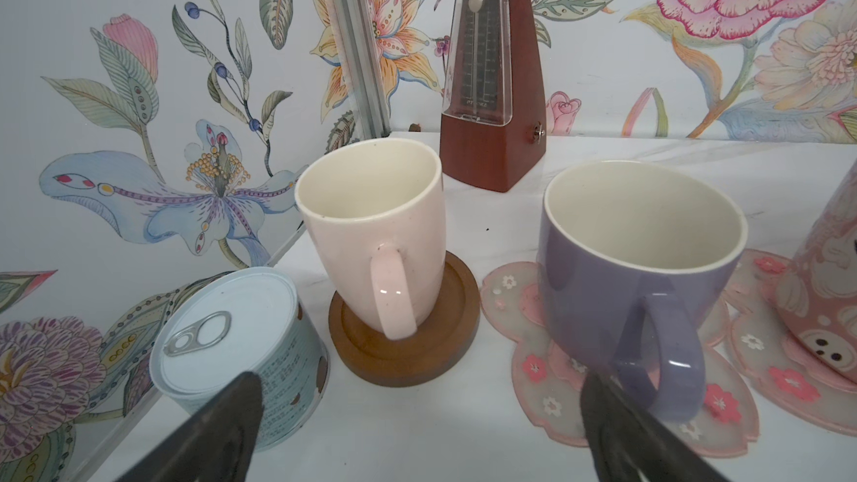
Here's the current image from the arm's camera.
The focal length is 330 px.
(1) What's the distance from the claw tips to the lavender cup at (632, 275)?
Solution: roughly 10.2 centimeters
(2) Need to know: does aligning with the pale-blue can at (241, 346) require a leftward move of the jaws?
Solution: yes
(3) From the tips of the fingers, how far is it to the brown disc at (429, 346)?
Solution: roughly 12.0 centimeters
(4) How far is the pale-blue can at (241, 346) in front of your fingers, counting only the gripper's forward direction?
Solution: roughly 6.0 centimeters
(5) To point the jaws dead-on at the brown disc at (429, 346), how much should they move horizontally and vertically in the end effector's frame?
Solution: 0.7 centimeters to the right, 8.1 centimeters down
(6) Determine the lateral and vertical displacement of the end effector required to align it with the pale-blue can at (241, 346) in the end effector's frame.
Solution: 9.1 centimeters to the left, 4.8 centimeters down
